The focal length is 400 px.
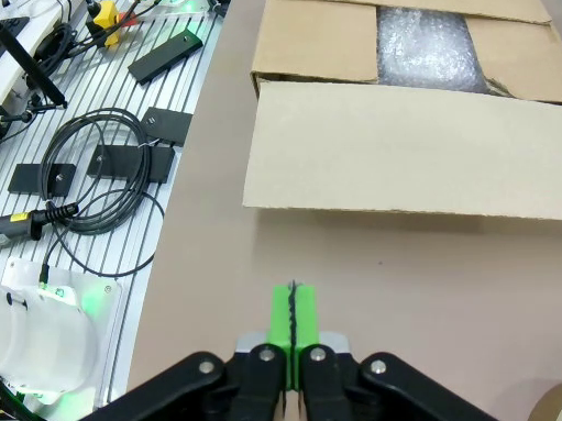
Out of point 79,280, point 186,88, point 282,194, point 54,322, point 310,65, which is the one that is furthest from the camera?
point 186,88

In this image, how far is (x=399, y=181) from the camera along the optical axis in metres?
0.296

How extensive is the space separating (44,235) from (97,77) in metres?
0.357

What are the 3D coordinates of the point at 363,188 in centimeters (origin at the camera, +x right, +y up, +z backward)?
(6.4, 1.7, -29.7)

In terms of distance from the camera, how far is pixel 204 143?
45.3 cm

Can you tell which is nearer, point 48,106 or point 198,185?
point 198,185

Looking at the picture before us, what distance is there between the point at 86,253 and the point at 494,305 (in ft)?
1.868

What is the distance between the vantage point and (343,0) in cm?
39.1

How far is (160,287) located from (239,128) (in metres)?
0.206

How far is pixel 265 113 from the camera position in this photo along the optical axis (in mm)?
336

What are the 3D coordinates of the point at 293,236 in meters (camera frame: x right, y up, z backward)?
(0.012, -0.027, -0.397)

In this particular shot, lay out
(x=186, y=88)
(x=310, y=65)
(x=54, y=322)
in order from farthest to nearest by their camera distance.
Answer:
(x=186, y=88) > (x=54, y=322) > (x=310, y=65)

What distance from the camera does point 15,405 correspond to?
0.399 meters

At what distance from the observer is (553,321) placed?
33.1 cm

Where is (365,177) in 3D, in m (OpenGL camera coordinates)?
(0.066, 0.026, -0.302)

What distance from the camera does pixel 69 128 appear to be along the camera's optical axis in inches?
25.27

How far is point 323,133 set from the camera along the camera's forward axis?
32.2 centimetres

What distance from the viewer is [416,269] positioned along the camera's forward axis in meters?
0.372

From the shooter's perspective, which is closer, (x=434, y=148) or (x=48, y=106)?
(x=434, y=148)

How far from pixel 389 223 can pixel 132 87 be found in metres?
0.568

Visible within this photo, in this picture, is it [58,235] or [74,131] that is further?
[74,131]

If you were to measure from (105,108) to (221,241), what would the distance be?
0.463 m

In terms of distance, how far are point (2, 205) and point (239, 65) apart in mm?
525
